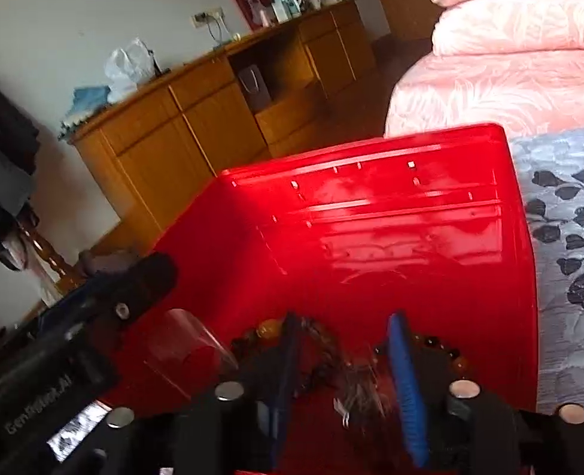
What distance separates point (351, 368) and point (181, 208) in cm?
155.5

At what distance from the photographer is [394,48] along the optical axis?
335.7cm

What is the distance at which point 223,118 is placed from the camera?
173.2 cm

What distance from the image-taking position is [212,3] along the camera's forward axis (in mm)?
2057

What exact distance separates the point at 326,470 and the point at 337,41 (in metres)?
2.623

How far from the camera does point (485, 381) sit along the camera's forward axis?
148mm

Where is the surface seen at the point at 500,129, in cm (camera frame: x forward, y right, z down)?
(19.6, 12.9, -6.8)

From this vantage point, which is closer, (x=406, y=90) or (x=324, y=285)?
(x=324, y=285)

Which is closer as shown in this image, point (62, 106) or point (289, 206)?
point (289, 206)

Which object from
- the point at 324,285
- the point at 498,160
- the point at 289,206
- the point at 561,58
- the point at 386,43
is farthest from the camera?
the point at 386,43

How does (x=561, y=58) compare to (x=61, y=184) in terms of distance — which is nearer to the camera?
(x=561, y=58)

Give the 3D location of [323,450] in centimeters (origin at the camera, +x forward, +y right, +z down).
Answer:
(15.9, 1.2, 10.4)

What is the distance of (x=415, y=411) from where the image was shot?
0.235 ft

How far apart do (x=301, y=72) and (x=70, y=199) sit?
156.7 cm

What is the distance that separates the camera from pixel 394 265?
0.246 meters

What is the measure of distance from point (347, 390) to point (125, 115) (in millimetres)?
1530

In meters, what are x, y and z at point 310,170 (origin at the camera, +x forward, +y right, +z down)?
(0.293, 0.014, -0.054)

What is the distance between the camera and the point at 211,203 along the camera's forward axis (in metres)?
0.318

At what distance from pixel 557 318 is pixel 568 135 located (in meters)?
0.214

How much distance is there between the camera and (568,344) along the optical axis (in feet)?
0.459

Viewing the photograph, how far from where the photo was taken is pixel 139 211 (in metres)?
1.572

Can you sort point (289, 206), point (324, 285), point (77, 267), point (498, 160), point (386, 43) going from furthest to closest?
1. point (386, 43)
2. point (77, 267)
3. point (289, 206)
4. point (324, 285)
5. point (498, 160)

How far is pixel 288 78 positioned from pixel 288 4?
504mm
